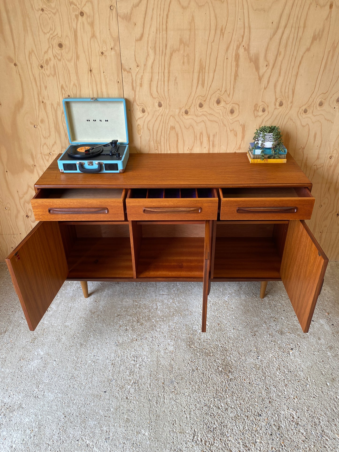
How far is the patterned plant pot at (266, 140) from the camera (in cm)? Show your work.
Edges: (257, 142), (273, 141)
Physical size ≈ 8.3 cm
Apparent size = √((273 − 257)² + (142 − 141)²) = 16 px
Focal length ≈ 310 px
Distance = focal length × physical size / apparent size = 310 × 8.3 / 16 = 160.8 cm
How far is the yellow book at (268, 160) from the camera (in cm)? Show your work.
Edges: (246, 155), (285, 162)
Physical size ≈ 20.8 cm
Apparent size = √((285 − 246)² + (162 − 155)²) = 40 px
Distance = focal length × physical size / apparent size = 310 × 20.8 / 40 = 161.2 cm
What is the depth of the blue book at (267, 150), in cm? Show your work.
Edges: (248, 150), (286, 149)
Physical size ≈ 20.0 cm
Apparent size = √((286 − 248)² + (150 − 149)²) = 38 px
Distance = focal length × physical size / apparent size = 310 × 20.0 / 38 = 163.2 cm
